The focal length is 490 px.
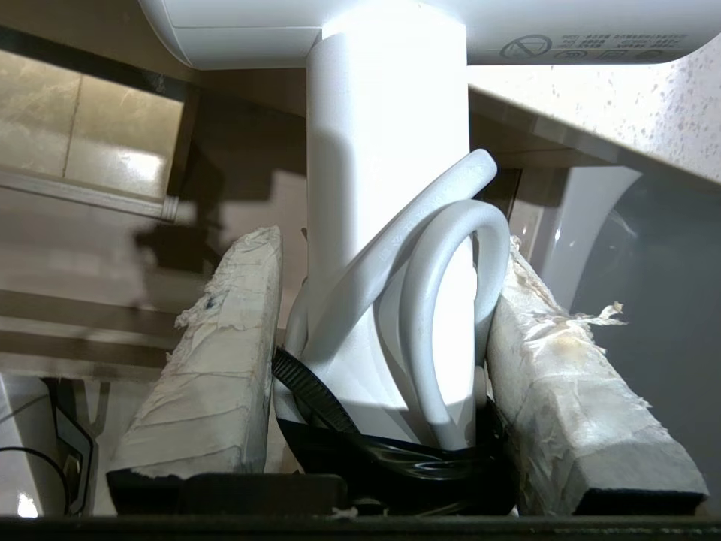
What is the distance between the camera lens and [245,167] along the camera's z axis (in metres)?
0.752

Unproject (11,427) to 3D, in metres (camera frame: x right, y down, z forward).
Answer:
(-0.542, 0.244, 0.714)

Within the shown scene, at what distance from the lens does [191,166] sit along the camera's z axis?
72.6 centimetres

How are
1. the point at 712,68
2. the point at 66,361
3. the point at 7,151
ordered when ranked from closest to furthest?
the point at 712,68 → the point at 66,361 → the point at 7,151

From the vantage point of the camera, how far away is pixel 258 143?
752 mm

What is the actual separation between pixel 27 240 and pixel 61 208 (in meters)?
0.065

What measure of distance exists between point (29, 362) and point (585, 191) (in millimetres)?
678

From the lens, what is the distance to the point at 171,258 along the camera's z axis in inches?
29.04

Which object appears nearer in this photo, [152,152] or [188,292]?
[188,292]

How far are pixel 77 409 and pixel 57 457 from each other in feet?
0.261

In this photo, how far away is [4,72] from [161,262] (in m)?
0.453

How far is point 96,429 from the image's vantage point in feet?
2.672

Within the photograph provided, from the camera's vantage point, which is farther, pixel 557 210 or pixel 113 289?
pixel 113 289

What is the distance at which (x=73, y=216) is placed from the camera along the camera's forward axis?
67.1 centimetres

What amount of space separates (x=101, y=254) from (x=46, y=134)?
0.316 metres

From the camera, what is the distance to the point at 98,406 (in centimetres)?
82.4

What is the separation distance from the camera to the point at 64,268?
0.681 metres

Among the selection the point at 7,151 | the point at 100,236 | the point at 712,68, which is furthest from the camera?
the point at 7,151

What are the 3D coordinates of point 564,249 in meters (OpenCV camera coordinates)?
(0.244, -0.025, 0.593)

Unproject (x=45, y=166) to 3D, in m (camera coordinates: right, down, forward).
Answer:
(-0.570, -0.188, 0.839)

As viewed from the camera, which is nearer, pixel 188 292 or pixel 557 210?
pixel 557 210

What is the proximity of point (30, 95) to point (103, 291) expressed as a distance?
405 mm

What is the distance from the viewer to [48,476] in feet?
2.472
